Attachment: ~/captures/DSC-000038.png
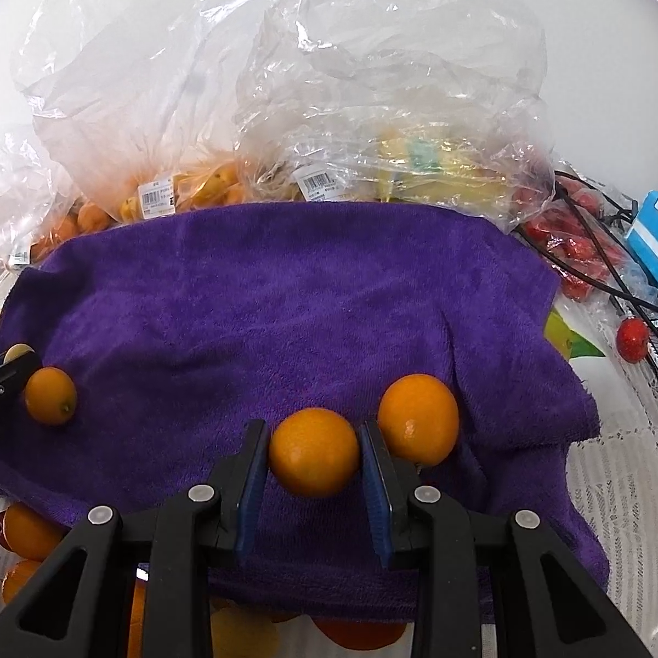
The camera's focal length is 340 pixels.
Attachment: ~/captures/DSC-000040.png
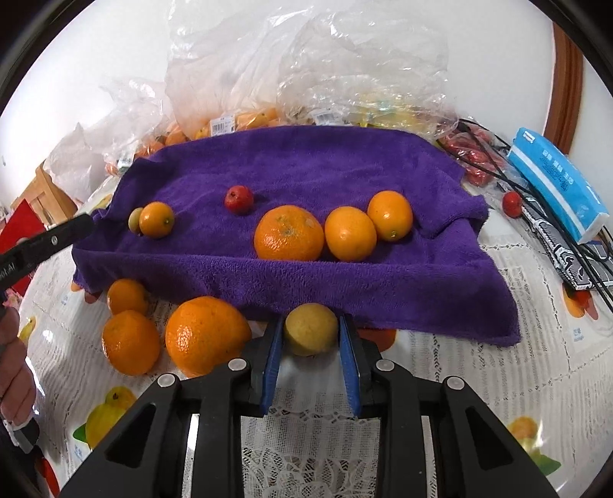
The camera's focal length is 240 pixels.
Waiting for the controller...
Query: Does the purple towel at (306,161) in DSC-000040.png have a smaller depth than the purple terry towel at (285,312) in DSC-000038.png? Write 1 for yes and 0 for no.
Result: 0
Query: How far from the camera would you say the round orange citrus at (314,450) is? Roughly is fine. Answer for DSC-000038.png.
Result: 96 millimeters
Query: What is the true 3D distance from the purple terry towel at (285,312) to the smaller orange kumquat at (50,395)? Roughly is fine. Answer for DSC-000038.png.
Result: 144 millimeters
